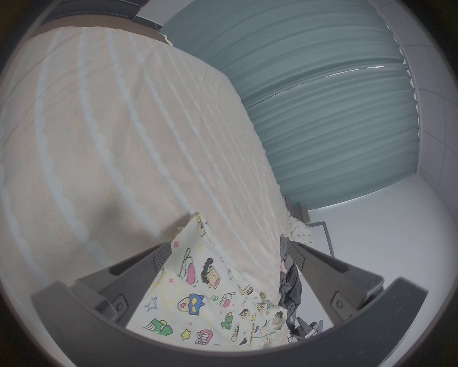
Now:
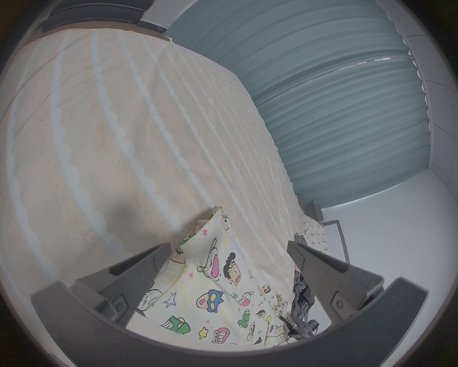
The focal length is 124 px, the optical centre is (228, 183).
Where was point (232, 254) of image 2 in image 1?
[210, 259]
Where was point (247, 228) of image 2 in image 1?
[229, 232]
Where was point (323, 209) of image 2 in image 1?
[309, 211]
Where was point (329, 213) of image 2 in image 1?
[315, 215]
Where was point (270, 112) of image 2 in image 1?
[259, 114]
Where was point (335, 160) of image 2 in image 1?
[322, 163]
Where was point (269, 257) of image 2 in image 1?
[253, 260]
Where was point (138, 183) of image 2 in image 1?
[118, 192]
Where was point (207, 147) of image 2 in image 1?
[189, 153]
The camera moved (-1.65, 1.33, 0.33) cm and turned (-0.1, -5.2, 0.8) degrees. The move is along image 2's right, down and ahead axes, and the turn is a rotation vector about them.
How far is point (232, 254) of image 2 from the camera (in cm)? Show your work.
Same point in image 1: (210, 259)
Lens distortion: too large to triangulate
Depth ~ 18.7 cm
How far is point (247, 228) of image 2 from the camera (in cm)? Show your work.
Same point in image 1: (229, 232)
Lens distortion: small
Without the rotation = (229, 232) rotated by (0.1, 5.2, -0.8) degrees = (241, 232)
Disparity in x = 241 - 247 = -6 px, too small to triangulate
Depth ~ 31.3 cm
